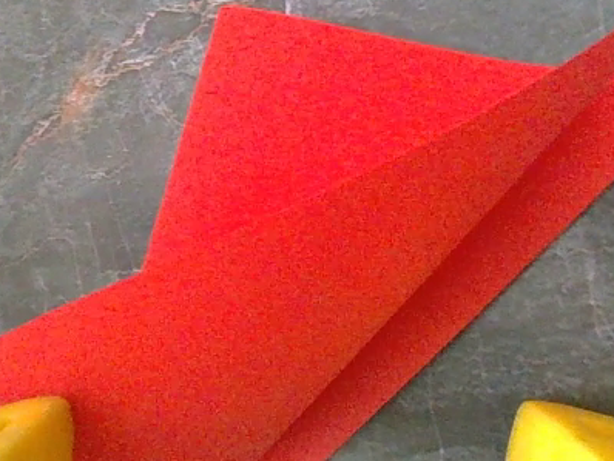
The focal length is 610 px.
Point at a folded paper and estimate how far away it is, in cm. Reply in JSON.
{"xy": [335, 252], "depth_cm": 8.9}
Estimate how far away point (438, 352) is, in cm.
10.0
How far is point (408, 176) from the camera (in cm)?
8.5
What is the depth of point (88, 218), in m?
0.145
